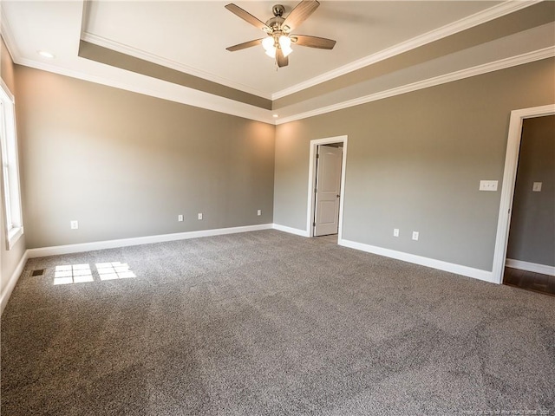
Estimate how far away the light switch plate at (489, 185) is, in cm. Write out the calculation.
Endpoints: (479, 185), (497, 185)
Actual size ≈ 23.6 cm
Apparent size = 497 − 479 = 18 px
Focal length ≈ 240 px
Depth = focal length × actual size ÷ apparent size = 240 × 23.6 ÷ 18 = 314.7 cm
